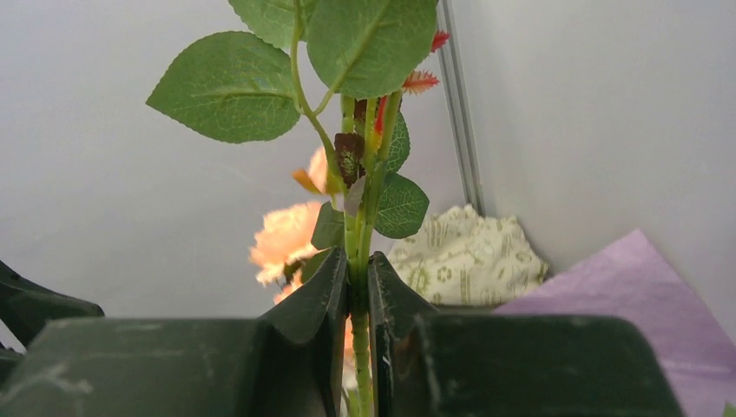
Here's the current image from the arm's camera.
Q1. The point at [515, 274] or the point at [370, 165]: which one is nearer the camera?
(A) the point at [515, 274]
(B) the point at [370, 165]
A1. (B)

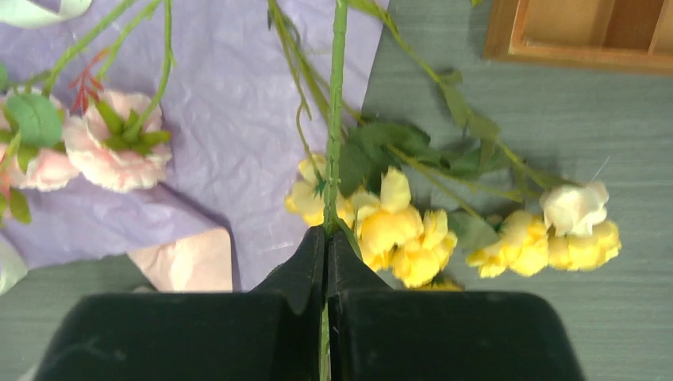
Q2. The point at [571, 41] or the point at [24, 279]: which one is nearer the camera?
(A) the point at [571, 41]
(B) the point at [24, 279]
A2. (A)

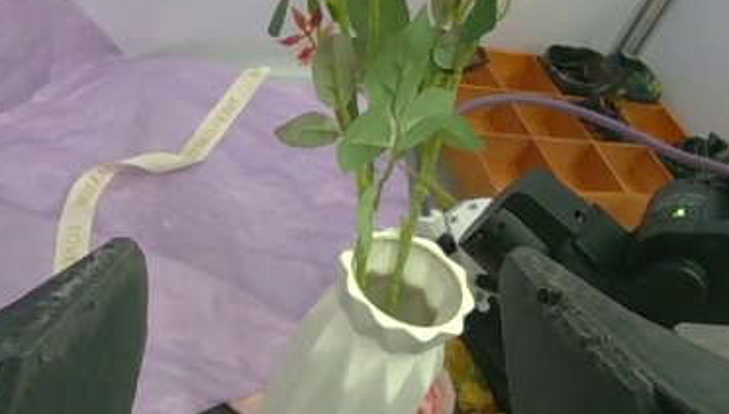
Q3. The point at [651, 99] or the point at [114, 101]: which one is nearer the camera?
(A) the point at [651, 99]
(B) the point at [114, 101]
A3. (B)

